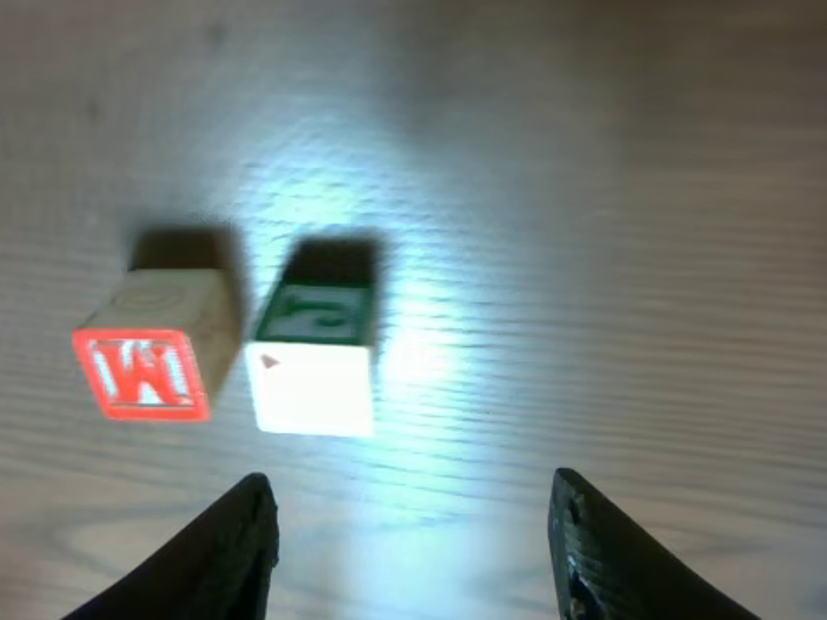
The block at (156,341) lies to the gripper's left.
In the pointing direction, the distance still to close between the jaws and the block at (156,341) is 0.050 m.
